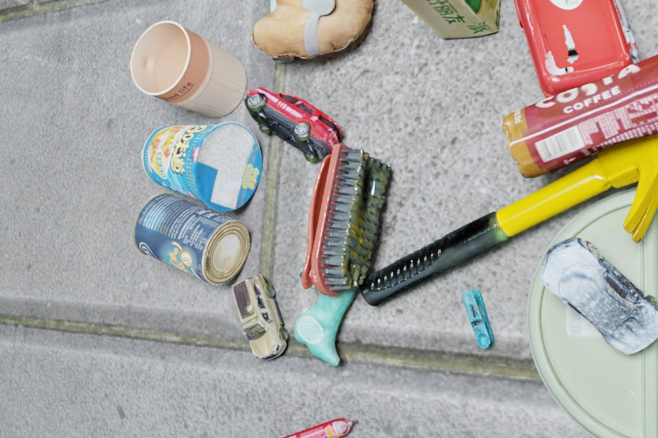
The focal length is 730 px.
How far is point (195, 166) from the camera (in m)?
0.760
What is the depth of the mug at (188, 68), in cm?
82.2
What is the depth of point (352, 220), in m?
0.681
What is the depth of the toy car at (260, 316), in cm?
77.2
